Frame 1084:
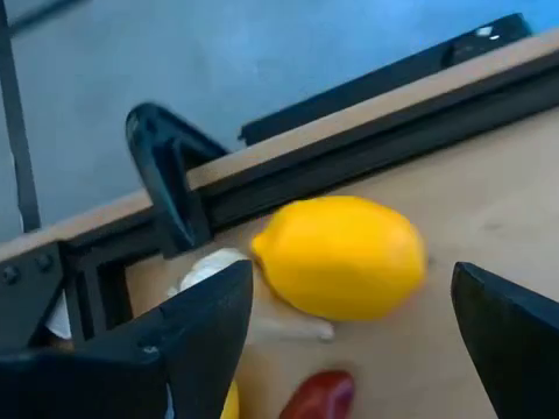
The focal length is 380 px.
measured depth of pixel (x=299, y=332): 17.0cm
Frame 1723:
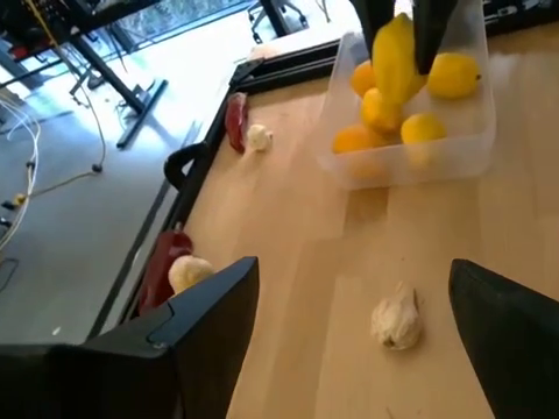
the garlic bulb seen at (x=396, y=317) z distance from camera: 28.8cm
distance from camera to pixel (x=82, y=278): 213.8cm
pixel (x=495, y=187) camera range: 35.1cm
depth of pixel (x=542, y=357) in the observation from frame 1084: 6.4cm
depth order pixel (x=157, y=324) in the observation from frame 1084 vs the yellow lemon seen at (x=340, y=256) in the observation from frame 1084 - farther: The yellow lemon seen at (x=340, y=256) in the observation from frame 1084
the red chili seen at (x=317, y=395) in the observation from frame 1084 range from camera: 15.8cm
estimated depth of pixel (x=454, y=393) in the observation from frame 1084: 15.5cm
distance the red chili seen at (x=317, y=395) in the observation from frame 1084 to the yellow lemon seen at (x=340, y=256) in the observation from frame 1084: 6.3cm
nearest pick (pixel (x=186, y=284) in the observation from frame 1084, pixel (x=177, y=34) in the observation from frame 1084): Pixel (x=186, y=284) in the observation from frame 1084
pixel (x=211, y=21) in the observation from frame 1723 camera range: 356.2cm
